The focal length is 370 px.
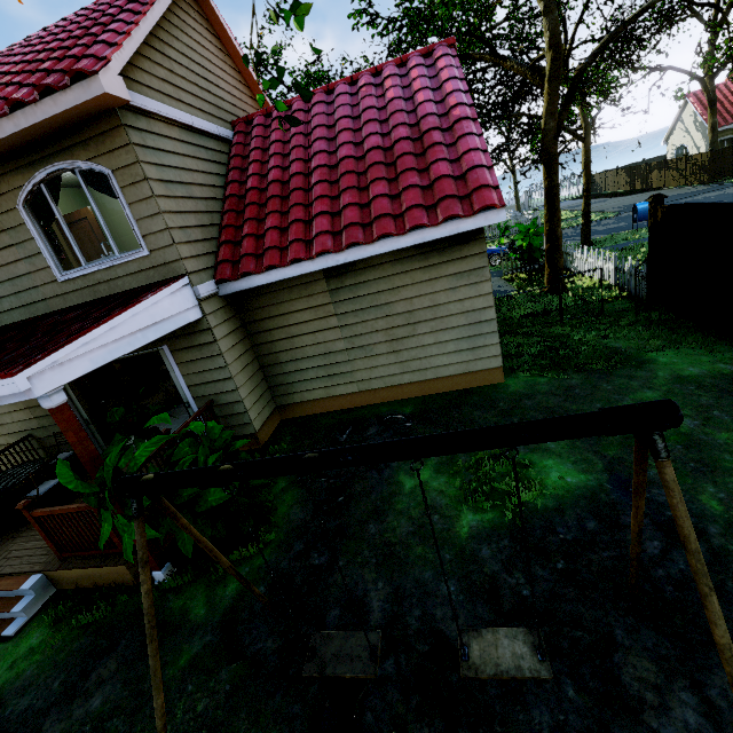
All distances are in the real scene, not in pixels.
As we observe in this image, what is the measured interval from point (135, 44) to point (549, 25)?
9.20m

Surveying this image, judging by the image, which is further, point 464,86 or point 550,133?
point 550,133

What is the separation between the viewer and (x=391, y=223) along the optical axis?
614 cm

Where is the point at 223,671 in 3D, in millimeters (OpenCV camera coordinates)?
(-1398, 2993, 3594)

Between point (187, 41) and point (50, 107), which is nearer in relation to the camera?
point (50, 107)

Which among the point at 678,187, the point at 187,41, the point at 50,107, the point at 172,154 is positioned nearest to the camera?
the point at 50,107

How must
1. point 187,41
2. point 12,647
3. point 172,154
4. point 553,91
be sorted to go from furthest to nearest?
point 553,91, point 187,41, point 172,154, point 12,647

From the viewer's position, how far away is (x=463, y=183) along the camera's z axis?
20.1ft

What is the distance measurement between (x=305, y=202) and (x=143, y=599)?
659cm

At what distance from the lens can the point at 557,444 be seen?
209 inches

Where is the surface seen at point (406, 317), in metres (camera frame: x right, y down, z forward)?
(0.77, -0.95, 7.16)

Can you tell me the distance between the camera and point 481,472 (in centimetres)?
513

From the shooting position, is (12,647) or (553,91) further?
(553,91)

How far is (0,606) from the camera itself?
499 cm

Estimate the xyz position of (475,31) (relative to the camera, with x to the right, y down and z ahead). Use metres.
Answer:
(3.53, -10.80, 11.82)

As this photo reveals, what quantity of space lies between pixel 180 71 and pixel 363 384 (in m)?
7.14

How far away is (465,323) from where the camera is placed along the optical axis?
277 inches

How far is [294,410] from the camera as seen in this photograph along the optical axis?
27.6 feet

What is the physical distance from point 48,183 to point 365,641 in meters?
8.21

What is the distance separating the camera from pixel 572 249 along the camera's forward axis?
13141 millimetres

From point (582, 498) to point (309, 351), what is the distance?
5.41 meters

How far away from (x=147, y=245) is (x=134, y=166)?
3.86ft

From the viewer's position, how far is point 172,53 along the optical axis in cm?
701
